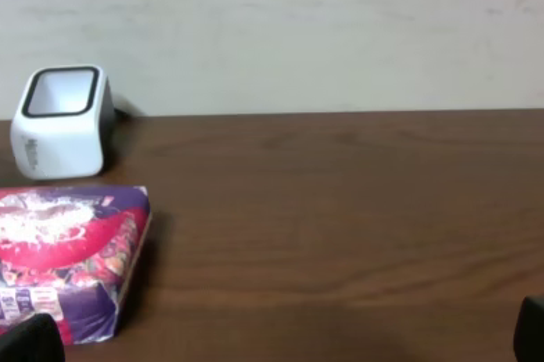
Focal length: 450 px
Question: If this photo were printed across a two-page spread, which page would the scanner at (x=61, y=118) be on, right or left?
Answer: left

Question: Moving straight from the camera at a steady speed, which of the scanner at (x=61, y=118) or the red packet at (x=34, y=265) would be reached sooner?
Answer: the red packet

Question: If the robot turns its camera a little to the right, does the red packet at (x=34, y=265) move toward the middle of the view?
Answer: no

